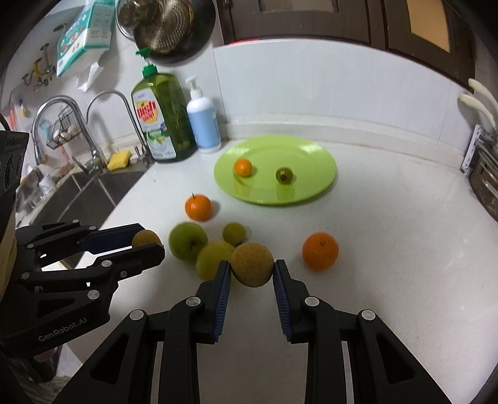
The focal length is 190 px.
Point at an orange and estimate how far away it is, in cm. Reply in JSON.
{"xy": [320, 251], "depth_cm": 19.0}
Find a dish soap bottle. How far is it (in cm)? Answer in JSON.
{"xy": [162, 124], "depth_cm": 35.5}
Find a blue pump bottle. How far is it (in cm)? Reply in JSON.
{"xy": [204, 124], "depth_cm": 37.8}
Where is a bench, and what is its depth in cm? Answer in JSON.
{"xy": [389, 249], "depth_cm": 20.8}
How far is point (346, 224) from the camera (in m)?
0.248
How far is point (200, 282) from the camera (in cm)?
21.5
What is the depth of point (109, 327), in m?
0.170
